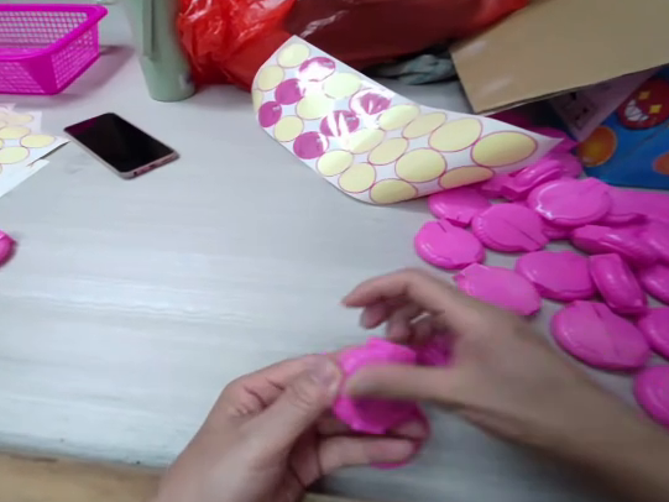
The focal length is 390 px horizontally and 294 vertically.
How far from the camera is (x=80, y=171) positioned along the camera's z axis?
0.38m

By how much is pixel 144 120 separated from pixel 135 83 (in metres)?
0.14

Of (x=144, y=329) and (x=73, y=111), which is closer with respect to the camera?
(x=144, y=329)

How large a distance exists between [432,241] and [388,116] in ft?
0.58

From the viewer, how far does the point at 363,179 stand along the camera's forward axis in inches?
15.64

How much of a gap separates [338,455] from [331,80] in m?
0.44

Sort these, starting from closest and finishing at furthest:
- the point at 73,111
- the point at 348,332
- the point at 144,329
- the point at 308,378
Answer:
the point at 308,378
the point at 144,329
the point at 348,332
the point at 73,111

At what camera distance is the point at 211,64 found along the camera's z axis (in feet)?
1.47

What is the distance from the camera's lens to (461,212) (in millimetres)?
403

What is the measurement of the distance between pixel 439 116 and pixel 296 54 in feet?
0.67

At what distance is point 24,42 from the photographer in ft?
1.77

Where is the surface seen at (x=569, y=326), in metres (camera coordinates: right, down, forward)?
(0.158, 0.068, 0.348)

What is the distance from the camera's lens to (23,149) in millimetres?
369

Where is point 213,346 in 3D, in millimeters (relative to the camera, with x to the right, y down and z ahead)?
(-90, 94, 291)

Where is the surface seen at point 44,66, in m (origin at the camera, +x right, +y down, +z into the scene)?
(-0.389, -0.335, 0.413)

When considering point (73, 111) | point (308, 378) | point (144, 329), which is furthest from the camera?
point (73, 111)

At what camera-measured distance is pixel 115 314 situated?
11.39 inches

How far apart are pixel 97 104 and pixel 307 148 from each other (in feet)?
1.04

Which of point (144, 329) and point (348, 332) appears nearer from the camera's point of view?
point (144, 329)

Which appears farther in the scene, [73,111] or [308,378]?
[73,111]

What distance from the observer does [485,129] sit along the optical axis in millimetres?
337

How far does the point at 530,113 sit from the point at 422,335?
1.367 ft

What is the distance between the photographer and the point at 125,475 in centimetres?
22.5
